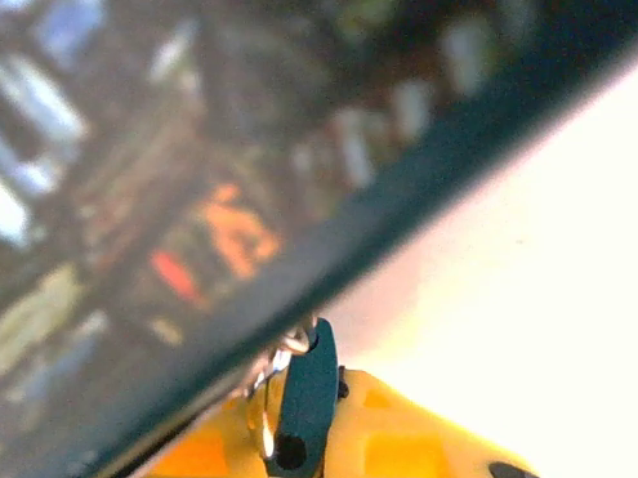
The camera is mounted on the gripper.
What distance separates the surface at (547,465) from the camera?
=> I'd say 9.9 cm.
How far away does the surface at (620,353) sit from the point where this was shot?
=> I'd say 9.1 cm.
how far apart the surface at (606,166) and the surface at (620,353)
=> About 3.3 cm.
What's the distance to the surface at (418,380) from the camera position?
=> That's 10.2 cm.
What distance is there between the surface at (583,416) and the surface at (547,465)?
=> My estimate is 1.2 cm.
I'm wondering how far the surface at (437,441) is from the surface at (418,380).
=> Around 3.1 cm, point to point.
